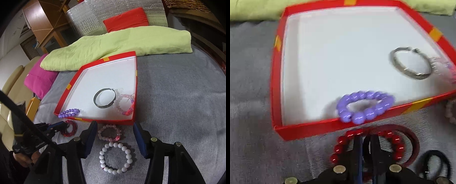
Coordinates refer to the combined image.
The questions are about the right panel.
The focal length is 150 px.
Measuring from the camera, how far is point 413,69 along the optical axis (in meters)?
0.198

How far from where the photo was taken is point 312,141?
142 millimetres

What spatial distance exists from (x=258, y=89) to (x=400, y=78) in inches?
7.25

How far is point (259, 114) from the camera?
0.518 ft

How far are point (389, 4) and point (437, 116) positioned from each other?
284 millimetres

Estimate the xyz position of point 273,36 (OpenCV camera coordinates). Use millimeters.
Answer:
(-128, -100, 249)

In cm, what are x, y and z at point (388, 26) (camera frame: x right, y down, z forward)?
(8.3, -12.8, 26.8)

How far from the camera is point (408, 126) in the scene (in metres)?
0.151

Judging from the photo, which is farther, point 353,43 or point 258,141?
point 353,43

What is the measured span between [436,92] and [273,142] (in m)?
0.204

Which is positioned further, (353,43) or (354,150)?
(353,43)

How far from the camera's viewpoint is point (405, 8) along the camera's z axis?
298 millimetres

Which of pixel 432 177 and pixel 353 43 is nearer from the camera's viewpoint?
pixel 432 177

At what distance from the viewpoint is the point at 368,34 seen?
0.799ft

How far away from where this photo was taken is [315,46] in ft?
0.723

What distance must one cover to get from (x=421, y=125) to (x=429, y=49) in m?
0.154

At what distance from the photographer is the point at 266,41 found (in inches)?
9.45
